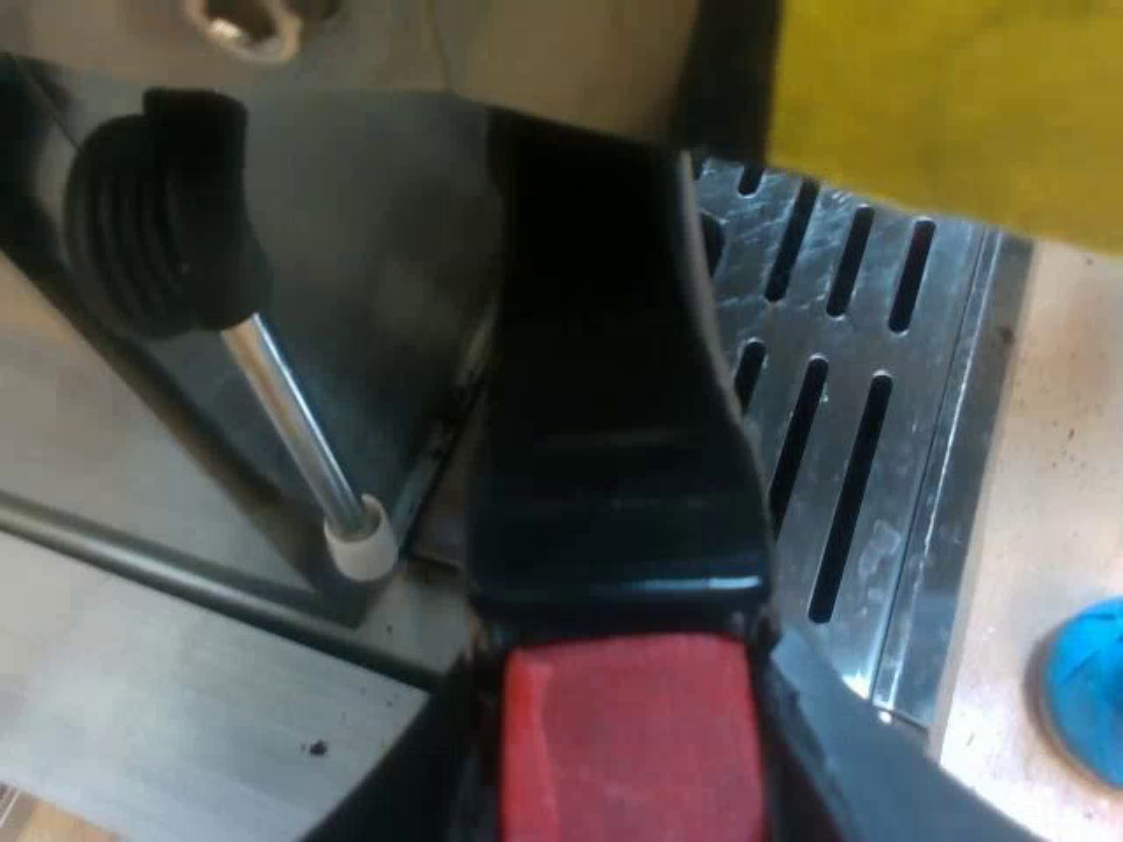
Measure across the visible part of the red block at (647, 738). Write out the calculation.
Actual size ≈ 2.0 cm
Edges: (504, 738), (757, 738)
Size in the image = 757 − 504 = 253 px
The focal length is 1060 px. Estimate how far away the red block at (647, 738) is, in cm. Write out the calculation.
Distance = focal length × actual size ÷ size in the image = 1060 × 2.0 ÷ 253 = 8.4 cm
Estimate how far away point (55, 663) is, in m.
0.245
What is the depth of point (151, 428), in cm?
18.1
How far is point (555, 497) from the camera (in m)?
0.089
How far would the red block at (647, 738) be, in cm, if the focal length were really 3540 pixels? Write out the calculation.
Distance = focal length × actual size ÷ size in the image = 3540 × 2.0 ÷ 253 = 28.0 cm
